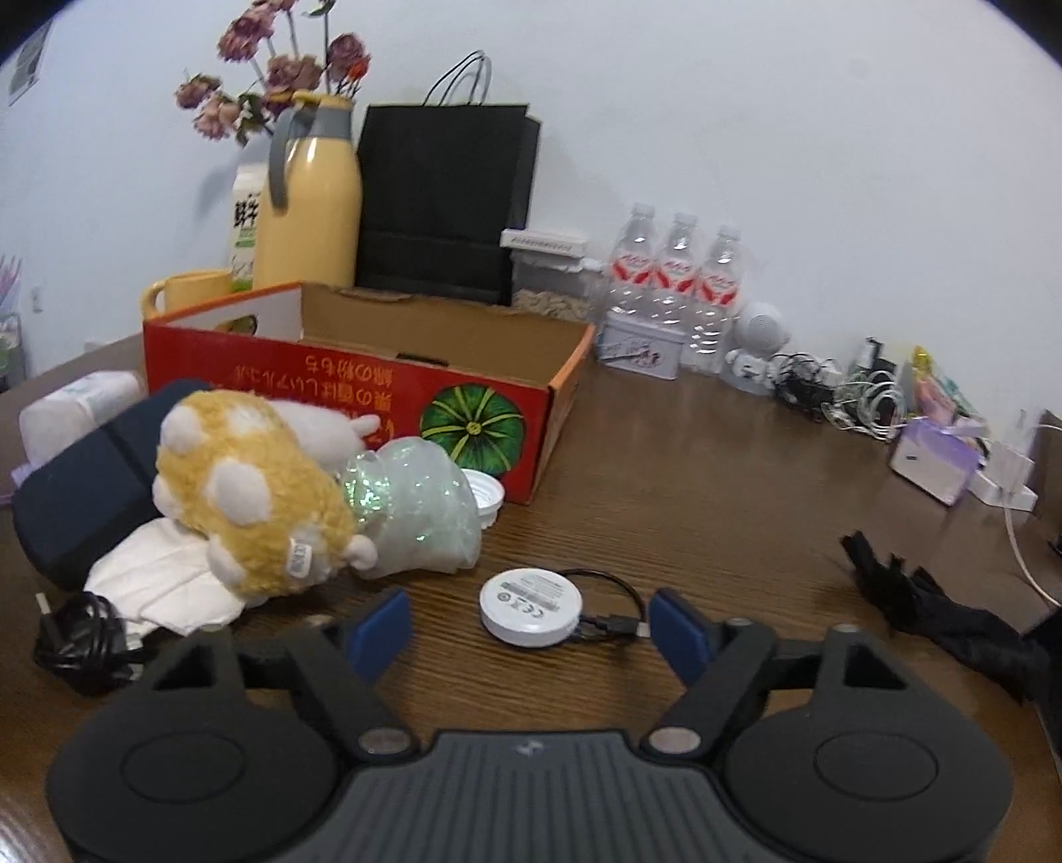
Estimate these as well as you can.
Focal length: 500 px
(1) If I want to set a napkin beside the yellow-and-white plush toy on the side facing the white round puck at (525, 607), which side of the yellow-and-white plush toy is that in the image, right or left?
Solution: right
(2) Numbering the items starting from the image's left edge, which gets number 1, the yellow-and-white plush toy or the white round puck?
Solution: the yellow-and-white plush toy
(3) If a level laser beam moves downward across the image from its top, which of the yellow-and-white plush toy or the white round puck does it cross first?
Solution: the yellow-and-white plush toy
